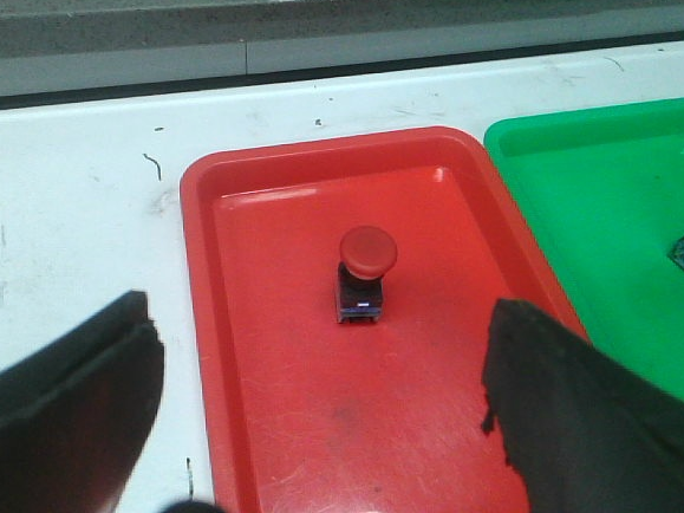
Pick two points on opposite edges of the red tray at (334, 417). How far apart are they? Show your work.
Physical span ≈ 25.8 cm
Opposite edges: (199, 351), (570, 308)
Apparent span = √((570 - 199)² + (351 - 308)²) = 373 px
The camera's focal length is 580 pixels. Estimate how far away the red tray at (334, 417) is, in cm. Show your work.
Distance from the camera = focal length × physical span / apparent span = 580 × 25.8 / 373 = 40.1 cm
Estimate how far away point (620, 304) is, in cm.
45.1
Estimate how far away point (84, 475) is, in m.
0.082
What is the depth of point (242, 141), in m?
0.531
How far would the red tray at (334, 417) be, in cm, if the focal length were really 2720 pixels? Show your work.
Distance from the camera = focal length × physical span / apparent span = 2720 × 25.8 / 373 = 188.1 cm
